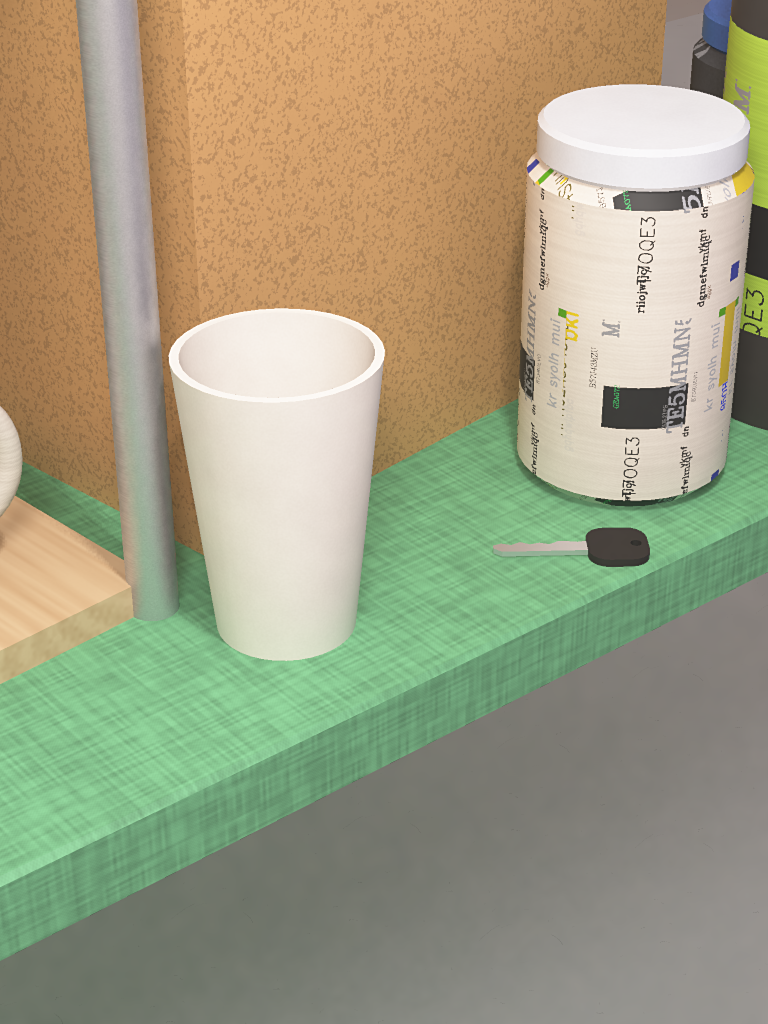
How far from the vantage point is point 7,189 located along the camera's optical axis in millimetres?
678

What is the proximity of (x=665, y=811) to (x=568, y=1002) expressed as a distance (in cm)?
23.1

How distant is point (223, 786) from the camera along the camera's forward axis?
1.885 feet

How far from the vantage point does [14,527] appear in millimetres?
674

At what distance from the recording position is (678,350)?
0.672 meters

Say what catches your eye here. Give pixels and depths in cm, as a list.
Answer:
- key (594, 546): 67.9 cm
- jar (632, 291): 65.9 cm

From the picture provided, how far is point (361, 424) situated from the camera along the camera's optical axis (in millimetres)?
585

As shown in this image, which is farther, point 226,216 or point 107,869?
point 226,216

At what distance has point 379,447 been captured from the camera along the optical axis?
727 mm

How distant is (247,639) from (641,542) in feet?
0.501

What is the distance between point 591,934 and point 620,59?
81.4 centimetres

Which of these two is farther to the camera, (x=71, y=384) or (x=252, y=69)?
(x=71, y=384)

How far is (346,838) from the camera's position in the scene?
1497mm

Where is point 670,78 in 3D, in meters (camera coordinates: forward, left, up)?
(1.980, -0.299, 0.453)

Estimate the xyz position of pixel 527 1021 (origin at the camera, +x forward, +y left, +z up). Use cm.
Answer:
(132.7, -10.1, -35.7)

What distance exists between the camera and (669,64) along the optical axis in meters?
2.022

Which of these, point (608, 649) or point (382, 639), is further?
point (608, 649)

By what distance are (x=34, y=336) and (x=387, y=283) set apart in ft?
0.434
